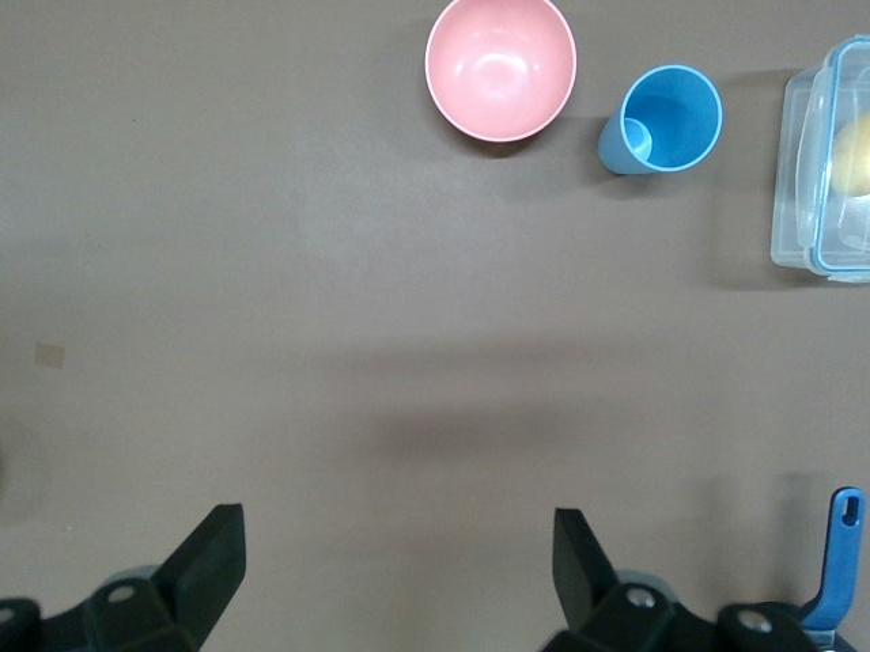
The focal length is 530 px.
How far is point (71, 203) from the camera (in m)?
0.527
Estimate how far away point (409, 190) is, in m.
0.528
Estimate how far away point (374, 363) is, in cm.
55.1
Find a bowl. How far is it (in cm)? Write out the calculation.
Pixel: (499, 55)
Opposite edges: (426, 71), (575, 71)
Span in pixels = 575 − 426 = 149 px
Real span ≈ 13.3 cm
Depth = focal length × real span / span in pixels = 530 × 13.3 / 149 = 47.3 cm
